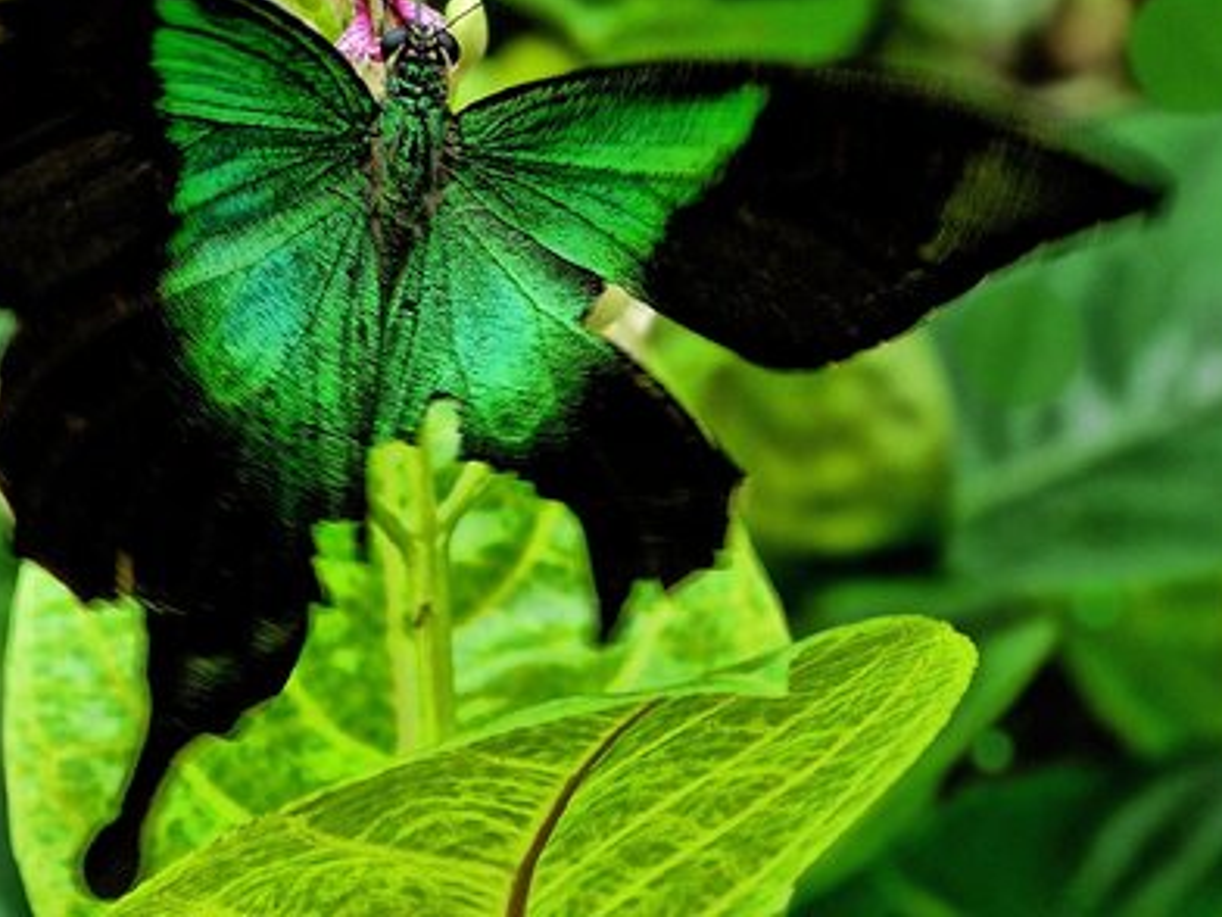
The large green leaf @ (344, 678) appears at a camera distance of 26 centimeters.
